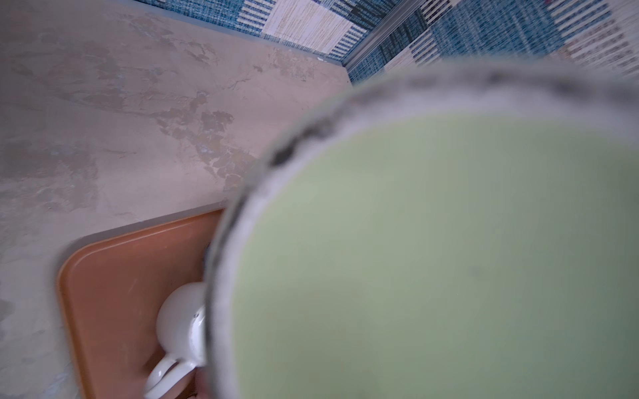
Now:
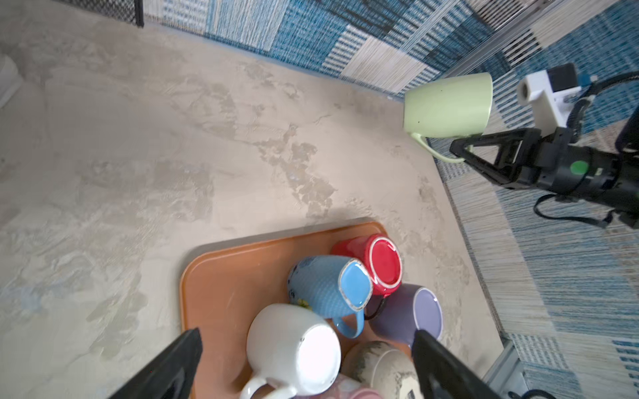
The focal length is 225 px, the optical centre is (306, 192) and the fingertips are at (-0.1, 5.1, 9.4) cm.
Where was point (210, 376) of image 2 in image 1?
[112, 368]
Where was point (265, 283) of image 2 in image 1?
[175, 264]
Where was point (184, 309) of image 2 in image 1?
[68, 308]
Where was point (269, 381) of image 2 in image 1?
[176, 359]
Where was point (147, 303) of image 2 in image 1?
[15, 310]
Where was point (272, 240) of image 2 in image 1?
[180, 219]
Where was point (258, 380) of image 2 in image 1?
[168, 361]
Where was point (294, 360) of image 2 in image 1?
[189, 336]
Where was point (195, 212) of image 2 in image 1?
[73, 200]
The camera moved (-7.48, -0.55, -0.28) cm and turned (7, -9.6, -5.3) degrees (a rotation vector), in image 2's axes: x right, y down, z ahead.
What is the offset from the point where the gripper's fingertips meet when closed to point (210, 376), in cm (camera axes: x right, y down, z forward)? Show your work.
Same point in image 1: (112, 368)
Lens distortion: small
With the camera's turn undone = (112, 368) rotated by (-7, 9.6, 5.3) degrees = (140, 372)
Disparity in x = 140 - 210 = -70 px
Pixels from centre = 140 - 306 = -166 px
Depth = (focal length × move right - pixels from centre × move ahead) / disparity = (225 × (-7.48) - (-166) × (-0.28)) / (-70) = (-1683 - 46.48) / (-70) = -1729.48 / (-70) = 24.7 cm
Right of the camera ≈ -10.6 cm
Down from the camera ≈ 19.0 cm
From the fingertips = (right, down, depth) - fingertips = (-10.6, 19.0, 24.7) - (-0.1, 5.1, 9.4) = (-10.5, 13.9, 15.3) cm
Between the fingers? no
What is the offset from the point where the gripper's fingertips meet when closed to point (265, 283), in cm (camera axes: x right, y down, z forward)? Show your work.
Same point in image 1: (175, 264)
Lens distortion: small
With the camera's turn undone = (175, 264) rotated by (-7, 9.6, 5.3) degrees = (210, 278)
Disparity in x = 210 - 265 = -55 px
Pixels from centre = 210 - 306 = -96 px
Depth = (focal length × move right - pixels from centre × move ahead) / disparity = (225 × (-7.48) - (-96) × (-0.28)) / (-55) = (-1683 - 26.88) / (-55) = -1709.88 / (-55) = 31.1 cm
Right of the camera ≈ -5.7 cm
Down from the camera ≈ 11.8 cm
From the fingertips = (right, down, depth) - fingertips = (-5.7, 11.8, 31.1) - (-0.1, 5.1, 9.4) = (-5.6, 6.7, 21.7) cm
Between the fingers? no
